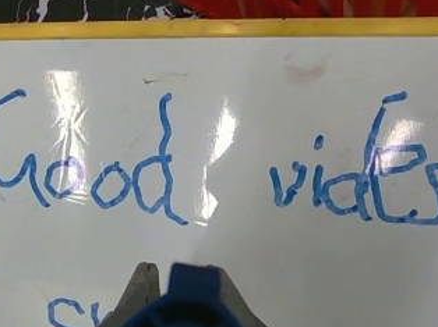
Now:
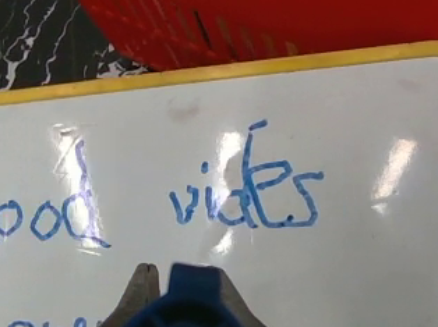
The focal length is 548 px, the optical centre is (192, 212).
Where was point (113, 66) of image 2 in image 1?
[161, 10]
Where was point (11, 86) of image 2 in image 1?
[42, 22]
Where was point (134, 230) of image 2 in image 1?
[219, 208]
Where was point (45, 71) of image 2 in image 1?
[82, 8]
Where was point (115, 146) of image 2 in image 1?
[210, 105]
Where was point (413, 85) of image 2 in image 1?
out of view
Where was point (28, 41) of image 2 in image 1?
out of view
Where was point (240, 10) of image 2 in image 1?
out of view
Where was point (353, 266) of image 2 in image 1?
out of view
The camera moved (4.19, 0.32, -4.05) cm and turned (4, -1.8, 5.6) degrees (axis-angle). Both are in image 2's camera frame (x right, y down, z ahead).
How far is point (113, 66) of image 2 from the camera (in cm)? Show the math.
Match in image 1: (161, 10)
Lens distortion: small
With the camera's turn undone = (161, 10) rotated by (-4, 1.8, -5.6) degrees = (161, 56)
Parallax in x = 161 - 113 = 48 px
Pixels from centre = 161 - 192 = -31 px
Depth = (focal length * move right - pixels from centre * move ahead) / parallax = (548 * 4.19 - (-31) * (-4.05)) / 48 = (2296.12 - 125.55) / 48 = 2170.57 / 48 = 45.2 cm
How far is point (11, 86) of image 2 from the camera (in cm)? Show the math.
Match in image 1: (42, 22)
Lens distortion: small
With the camera's turn undone = (42, 22) rotated by (-4, 1.8, -5.6) degrees = (48, 79)
Parallax in x = 48 - 11 = 37 px
Pixels from centre = 48 - 192 = -144 px
Depth = (focal length * move right - pixels from centre * move ahead) / parallax = (548 * 4.19 - (-144) * (-4.05)) / 37 = (2296.12 - 583.2) / 37 = 1712.92 / 37 = 46.3 cm
